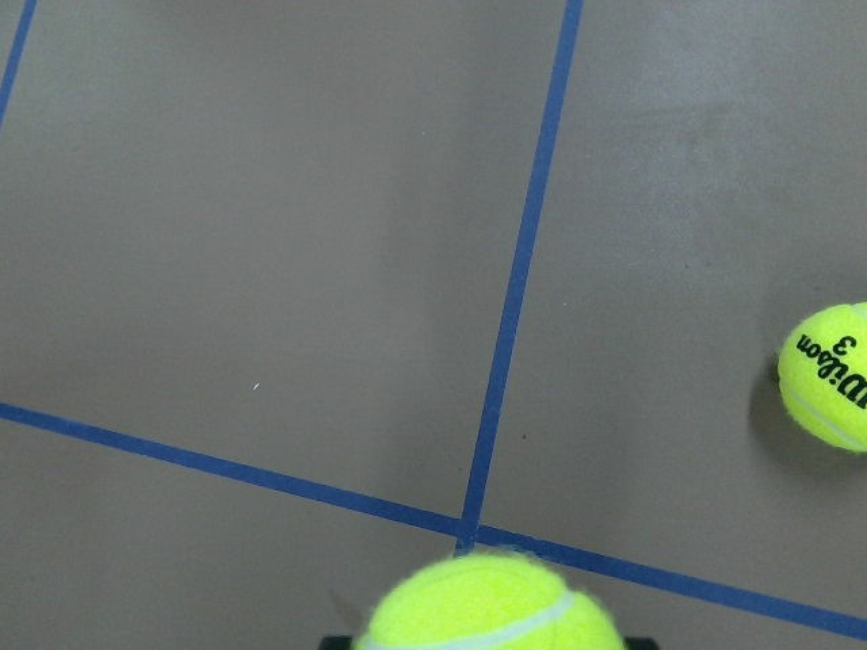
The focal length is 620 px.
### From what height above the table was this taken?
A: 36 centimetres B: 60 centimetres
A

